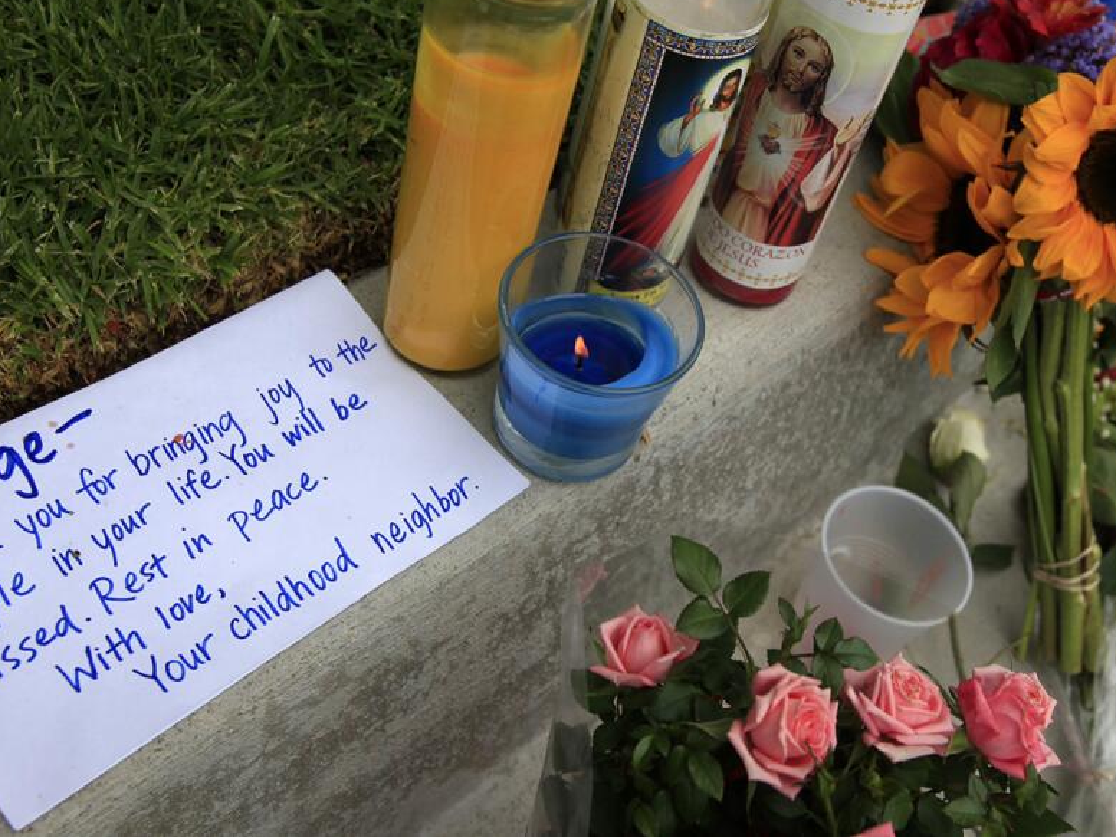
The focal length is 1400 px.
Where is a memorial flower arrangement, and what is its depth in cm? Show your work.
Location: (1075, 263)
Endpoints: (1039, 653), (1112, 62)
Span in the image = √((1112 - 1039)² + (653 - 62)²) = 595 px
Physical span ≈ 27.3 cm
Depth = focal length × physical span / span in the image = 1400 × 27.3 / 595 = 64.2 cm
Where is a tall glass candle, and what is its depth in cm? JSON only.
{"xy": [485, 118], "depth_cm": 50.5}
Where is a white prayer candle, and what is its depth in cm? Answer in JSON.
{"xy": [672, 71], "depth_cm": 53.4}
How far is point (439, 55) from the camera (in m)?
0.496
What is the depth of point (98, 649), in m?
0.502
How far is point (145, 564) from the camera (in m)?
0.525
